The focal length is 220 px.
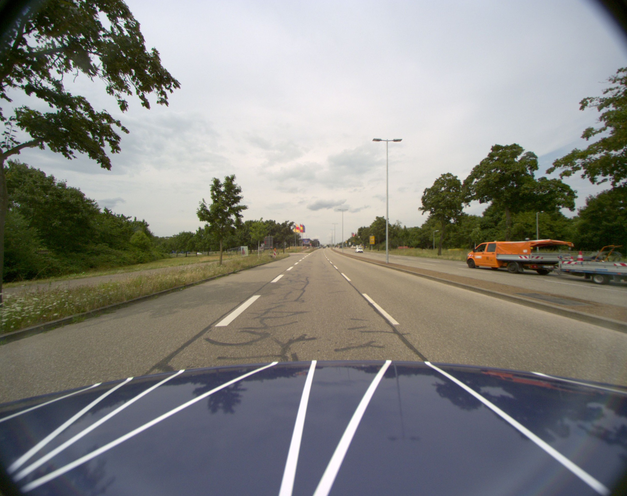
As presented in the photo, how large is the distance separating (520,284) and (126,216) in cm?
7829

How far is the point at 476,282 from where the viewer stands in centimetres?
867

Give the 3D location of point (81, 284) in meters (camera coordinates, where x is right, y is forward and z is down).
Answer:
(-10.89, 10.29, 1.60)

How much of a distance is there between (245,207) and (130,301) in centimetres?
1138

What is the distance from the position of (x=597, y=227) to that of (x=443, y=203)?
19.1m

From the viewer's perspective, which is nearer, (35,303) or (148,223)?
(35,303)

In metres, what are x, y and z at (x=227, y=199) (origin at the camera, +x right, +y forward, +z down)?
(-6.55, 16.58, -3.80)

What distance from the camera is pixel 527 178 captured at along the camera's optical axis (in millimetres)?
19934

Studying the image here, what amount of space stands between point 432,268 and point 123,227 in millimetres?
58185

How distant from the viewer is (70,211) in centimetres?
2358

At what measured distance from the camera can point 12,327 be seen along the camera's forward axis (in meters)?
4.41

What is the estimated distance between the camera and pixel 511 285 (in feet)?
29.5

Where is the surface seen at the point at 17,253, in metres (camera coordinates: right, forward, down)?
(-21.39, 15.83, 0.20)

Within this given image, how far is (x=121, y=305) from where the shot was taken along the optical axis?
6.55 m

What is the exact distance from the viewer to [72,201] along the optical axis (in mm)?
23311

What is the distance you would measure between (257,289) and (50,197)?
2823cm

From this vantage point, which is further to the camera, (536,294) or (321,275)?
(321,275)

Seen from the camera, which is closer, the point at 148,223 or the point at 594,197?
the point at 594,197

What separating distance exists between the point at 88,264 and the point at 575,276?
43.5 metres

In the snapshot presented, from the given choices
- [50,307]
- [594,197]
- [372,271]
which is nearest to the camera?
[50,307]

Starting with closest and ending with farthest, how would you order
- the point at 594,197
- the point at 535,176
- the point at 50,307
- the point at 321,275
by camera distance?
the point at 50,307 < the point at 321,275 < the point at 535,176 < the point at 594,197

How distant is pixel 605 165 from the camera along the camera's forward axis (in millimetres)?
13068

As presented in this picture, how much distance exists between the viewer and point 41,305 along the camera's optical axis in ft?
17.4
